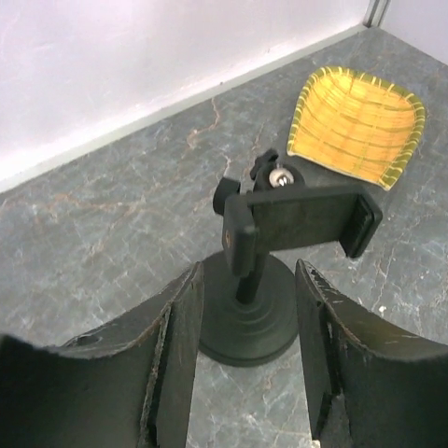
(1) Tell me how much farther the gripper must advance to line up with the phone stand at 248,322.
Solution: Looks like 5.5 cm.
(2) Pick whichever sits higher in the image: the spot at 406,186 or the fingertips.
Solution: In the image, the spot at 406,186 appears higher than the fingertips.
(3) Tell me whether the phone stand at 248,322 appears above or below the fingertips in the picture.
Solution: The phone stand at 248,322 appears below the fingertips in the picture.
